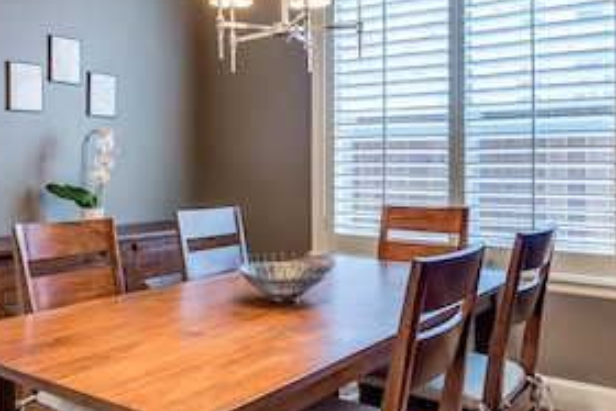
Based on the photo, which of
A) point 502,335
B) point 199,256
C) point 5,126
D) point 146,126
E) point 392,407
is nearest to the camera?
point 392,407

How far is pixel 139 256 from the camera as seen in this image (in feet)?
11.2

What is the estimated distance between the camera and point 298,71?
409cm

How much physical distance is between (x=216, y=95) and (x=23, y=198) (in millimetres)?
1583

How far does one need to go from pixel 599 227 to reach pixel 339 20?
1774mm

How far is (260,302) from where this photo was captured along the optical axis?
2.06m

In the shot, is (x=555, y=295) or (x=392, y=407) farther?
(x=555, y=295)

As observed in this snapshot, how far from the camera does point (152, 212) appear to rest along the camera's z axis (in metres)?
4.16

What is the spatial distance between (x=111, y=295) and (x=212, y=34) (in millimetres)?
2675

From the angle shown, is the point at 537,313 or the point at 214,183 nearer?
the point at 537,313

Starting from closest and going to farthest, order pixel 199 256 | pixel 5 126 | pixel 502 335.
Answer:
pixel 502 335, pixel 199 256, pixel 5 126

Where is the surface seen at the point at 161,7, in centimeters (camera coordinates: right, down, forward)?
(-97, -130, 416)

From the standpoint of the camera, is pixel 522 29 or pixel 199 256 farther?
pixel 522 29

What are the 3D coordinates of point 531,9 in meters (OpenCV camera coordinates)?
(1.06, -0.96, 3.34)

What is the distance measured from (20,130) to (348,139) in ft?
6.08

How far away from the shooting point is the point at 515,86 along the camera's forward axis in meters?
3.40

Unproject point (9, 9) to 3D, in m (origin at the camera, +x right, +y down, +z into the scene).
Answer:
(-1.55, -1.02, 3.19)

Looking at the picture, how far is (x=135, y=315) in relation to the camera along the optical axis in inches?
71.7

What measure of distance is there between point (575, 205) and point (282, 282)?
1.88m

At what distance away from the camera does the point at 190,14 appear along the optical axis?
14.4 ft

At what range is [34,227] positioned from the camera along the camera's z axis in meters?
1.99

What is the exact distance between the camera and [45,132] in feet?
11.3

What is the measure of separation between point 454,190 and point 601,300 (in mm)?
838
